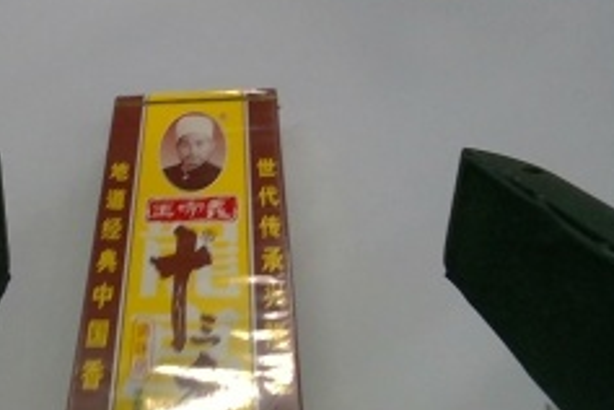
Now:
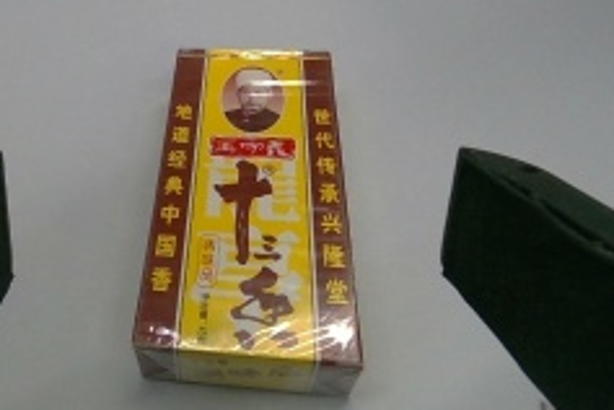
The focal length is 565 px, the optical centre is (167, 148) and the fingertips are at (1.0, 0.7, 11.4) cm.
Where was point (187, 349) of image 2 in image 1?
out of view
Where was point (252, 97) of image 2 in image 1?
[193, 149]
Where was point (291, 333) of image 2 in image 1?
out of view
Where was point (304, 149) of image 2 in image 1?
[247, 207]
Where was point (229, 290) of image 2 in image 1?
[164, 383]
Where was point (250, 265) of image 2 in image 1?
[186, 353]
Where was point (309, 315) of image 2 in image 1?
[249, 408]
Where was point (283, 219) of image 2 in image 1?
[223, 294]
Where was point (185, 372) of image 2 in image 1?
out of view
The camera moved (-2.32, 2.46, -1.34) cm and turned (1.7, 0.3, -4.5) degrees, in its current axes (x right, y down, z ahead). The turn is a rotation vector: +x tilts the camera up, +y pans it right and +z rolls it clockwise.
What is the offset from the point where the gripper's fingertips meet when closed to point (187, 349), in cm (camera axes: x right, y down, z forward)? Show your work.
Same point in image 1: out of view, so can't triangulate
Depth ≈ 14.5 cm
Right of the camera = (x - centre x) * depth / focal length = (187 - 167) * 14.5 / 565 = 0.5 cm
Down from the camera = (y - centre y) * depth / focal length = (349 - 148) * 14.5 / 565 = 5.2 cm
Offset = (right, down, depth) - fingertips = (0.5, 5.2, 14.5) - (1.0, 0.7, 11.4) = (-0.5, 4.5, 3.1) cm
Would closing now pinch that exact spot? no
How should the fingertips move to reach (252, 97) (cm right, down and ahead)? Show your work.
Same point in image 1: (193, 149)
Lens distortion: small
With the camera's turn undone = (193, 149) rotated by (-1.7, -0.3, 4.5) degrees = (189, 168)
Parallax in y = 168 - 97 = 71 px
Pixels from centre = 168 - 148 = 20 px
Depth = (focal length * move down - pixels from centre * move ahead) / parallax = (565 * 2.46 - 20 * (-1.34)) / 71 = (1389.9 - (-26.8)) / 71 = 1416.7 / 71 = 20.0 cm
Right of the camera = (x - centre x) * depth / focal length = (252 - 167) * 20.0 / 565 = 3.0 cm
Down from the camera = (y - centre y) * depth / focal length = (97 - 148) * 20.0 / 565 = -1.8 cm
Offset = (right, down, depth) - fingertips = (3.0, -1.8, 20.0) - (1.0, 0.7, 11.4) = (2.0, -2.5, 8.6) cm
Would closing now pinch that exact spot? no
